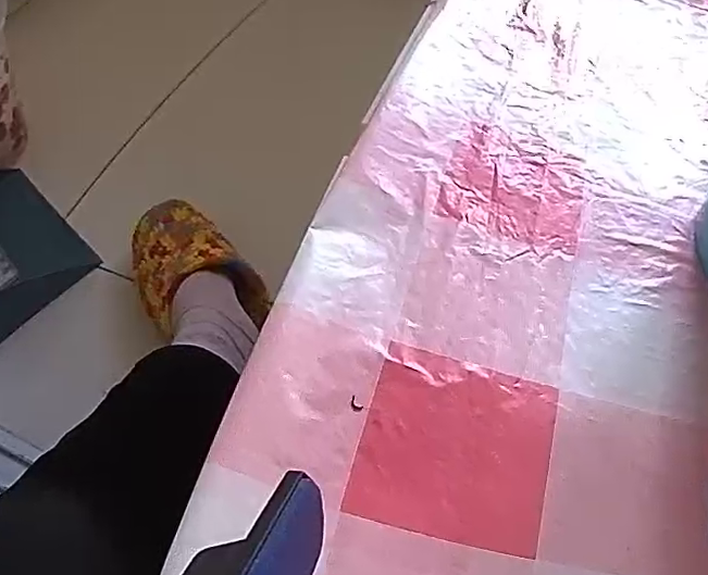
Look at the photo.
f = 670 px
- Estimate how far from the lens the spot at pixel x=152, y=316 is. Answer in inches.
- I'd estimate 28.1 in.
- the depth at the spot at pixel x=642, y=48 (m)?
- That's 0.325 m.
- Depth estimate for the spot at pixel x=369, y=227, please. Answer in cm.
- It's roughly 23.4 cm from the lens.
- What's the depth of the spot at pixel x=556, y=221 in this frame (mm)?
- I'd estimate 246 mm.
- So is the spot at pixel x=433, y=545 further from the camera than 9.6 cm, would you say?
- Yes.
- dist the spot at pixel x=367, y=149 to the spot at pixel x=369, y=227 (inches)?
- About 1.5 in, straight-line.
